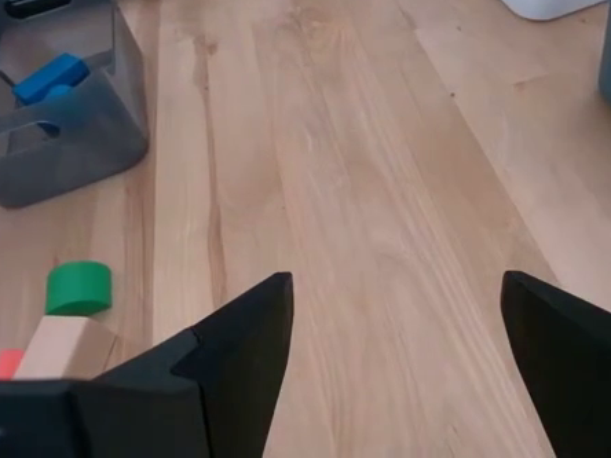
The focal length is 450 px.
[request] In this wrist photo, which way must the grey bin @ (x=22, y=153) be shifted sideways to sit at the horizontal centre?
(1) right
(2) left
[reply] 1
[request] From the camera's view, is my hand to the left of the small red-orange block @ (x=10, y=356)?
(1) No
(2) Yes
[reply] 1
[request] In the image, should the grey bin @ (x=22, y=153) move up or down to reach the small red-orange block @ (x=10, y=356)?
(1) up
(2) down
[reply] 2
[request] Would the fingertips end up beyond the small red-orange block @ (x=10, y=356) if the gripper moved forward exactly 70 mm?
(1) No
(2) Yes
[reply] 1
